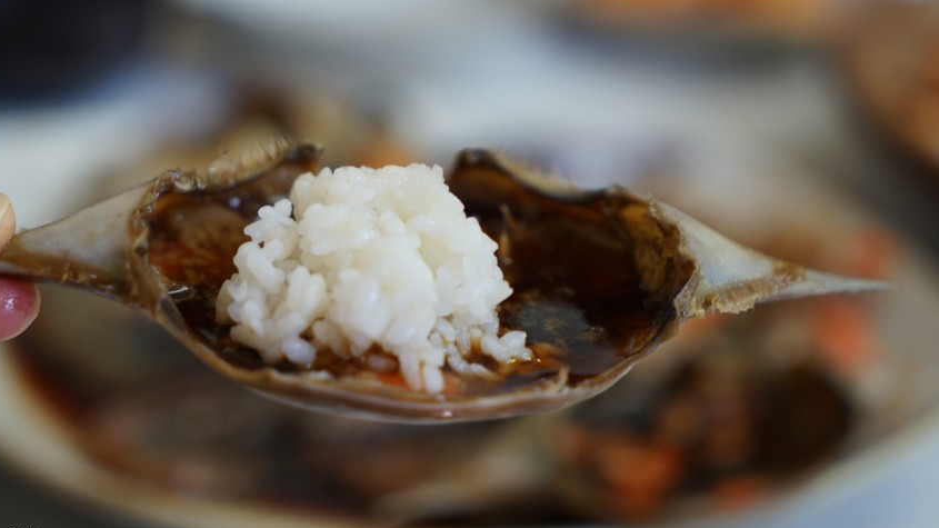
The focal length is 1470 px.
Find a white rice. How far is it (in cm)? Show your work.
Pixel: (371, 276)
Edge pixels: (236, 258), (509, 294)
Size in pixels = √((509 − 236)² + (294 − 258)²) = 275 px
Real size ≈ 4.9 cm
Depth = focal length × real size / size in pixels = 1470 × 4.9 / 275 = 26.2 cm
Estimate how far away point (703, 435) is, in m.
0.401
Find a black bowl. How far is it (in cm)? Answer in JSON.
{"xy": [27, 12], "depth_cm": 56.0}
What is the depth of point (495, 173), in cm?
28.7
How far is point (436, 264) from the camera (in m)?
0.267
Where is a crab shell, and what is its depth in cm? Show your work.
Pixel: (545, 259)
Edge pixels: (128, 270), (872, 287)
Size in pixels = √((872 − 128)² + (287 − 270)²) = 744 px
Real size ≈ 13.8 cm
Depth = focal length × real size / size in pixels = 1470 × 13.8 / 744 = 27.3 cm
